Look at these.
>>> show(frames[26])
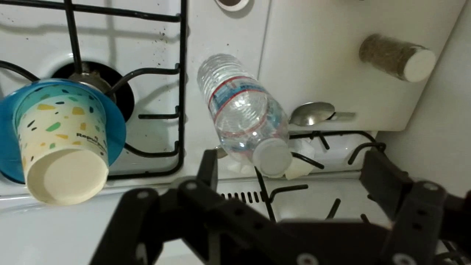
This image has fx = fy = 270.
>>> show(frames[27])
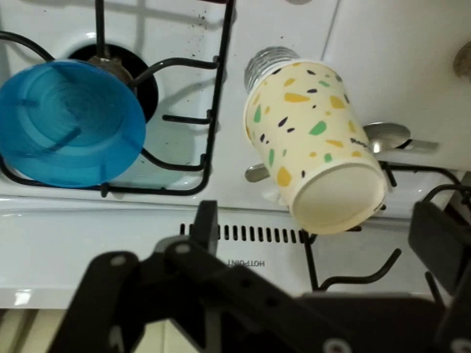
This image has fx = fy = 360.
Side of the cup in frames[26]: left.
